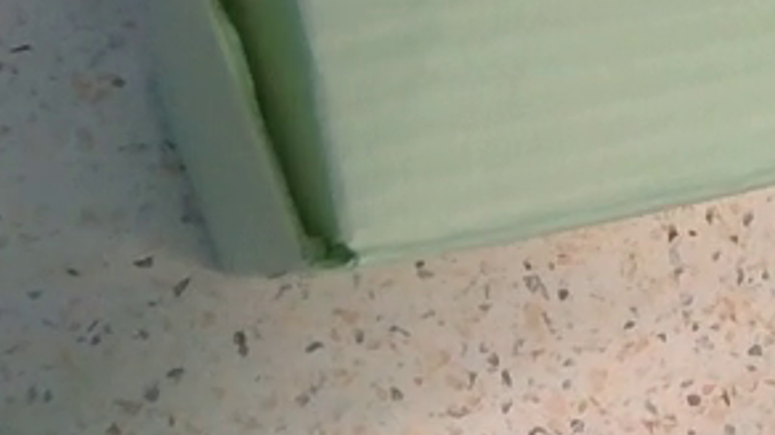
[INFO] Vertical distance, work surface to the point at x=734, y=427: 0.0 centimeters
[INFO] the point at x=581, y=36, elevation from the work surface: 10.3 centimeters
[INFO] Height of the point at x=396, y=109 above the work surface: 10.3 centimeters
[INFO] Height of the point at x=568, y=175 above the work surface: 10.2 centimeters
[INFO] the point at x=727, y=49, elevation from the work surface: 10.3 centimeters
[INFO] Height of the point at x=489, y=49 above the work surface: 10.3 centimeters
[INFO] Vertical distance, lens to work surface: 18.8 centimeters
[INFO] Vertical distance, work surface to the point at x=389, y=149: 10.3 centimeters
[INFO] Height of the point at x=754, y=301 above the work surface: 0.0 centimeters
